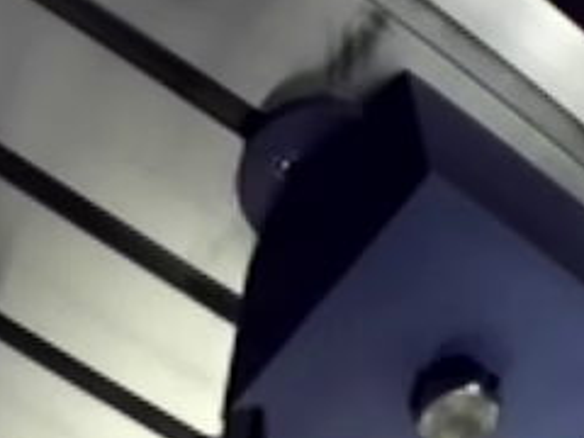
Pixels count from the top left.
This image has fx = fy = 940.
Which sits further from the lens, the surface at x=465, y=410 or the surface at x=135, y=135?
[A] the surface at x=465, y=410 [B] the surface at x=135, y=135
[B]
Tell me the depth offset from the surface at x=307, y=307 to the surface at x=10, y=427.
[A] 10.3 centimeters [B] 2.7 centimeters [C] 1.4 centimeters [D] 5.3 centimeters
[A]
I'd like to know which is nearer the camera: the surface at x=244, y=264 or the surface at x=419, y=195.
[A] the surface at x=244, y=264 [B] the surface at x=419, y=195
[B]
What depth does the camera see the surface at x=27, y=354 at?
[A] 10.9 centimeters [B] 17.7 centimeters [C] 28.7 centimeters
[C]
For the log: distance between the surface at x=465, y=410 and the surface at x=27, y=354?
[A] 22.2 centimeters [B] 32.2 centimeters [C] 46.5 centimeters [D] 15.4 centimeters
[D]
